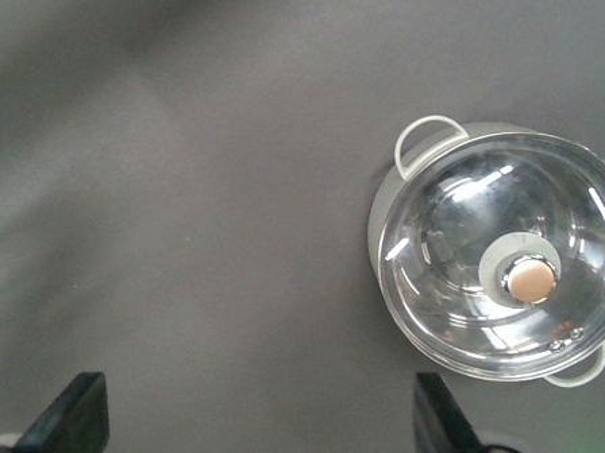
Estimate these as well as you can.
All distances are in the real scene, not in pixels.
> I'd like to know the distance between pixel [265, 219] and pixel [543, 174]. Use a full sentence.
Pixel [543, 174] lies at a distance from pixel [265, 219] of about 30.8 centimeters.
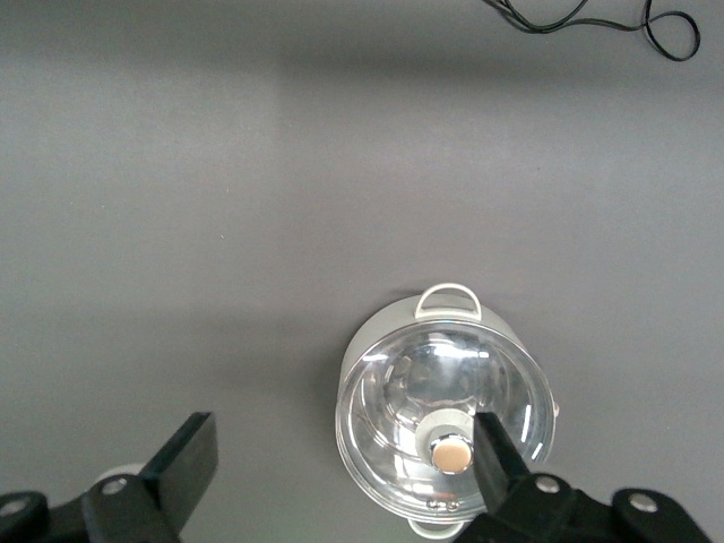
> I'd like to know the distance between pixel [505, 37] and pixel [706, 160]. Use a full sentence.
Pixel [706, 160] lies at a distance from pixel [505, 37] of about 30.1 centimeters.
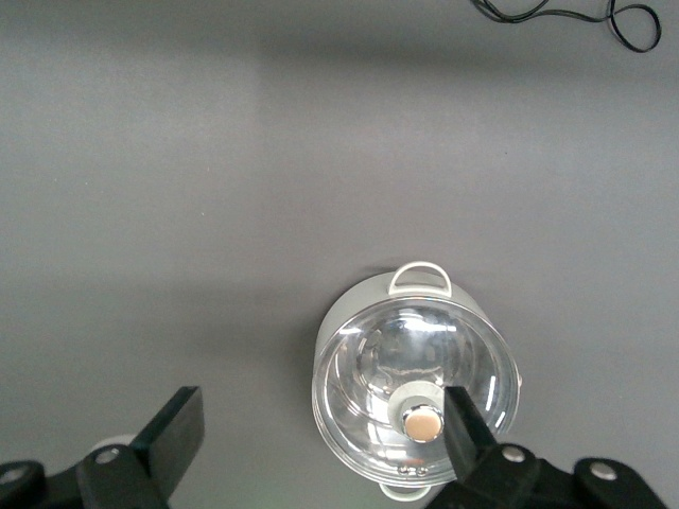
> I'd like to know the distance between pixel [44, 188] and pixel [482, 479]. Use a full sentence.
Pixel [482, 479] lies at a distance from pixel [44, 188] of about 66.4 centimeters.
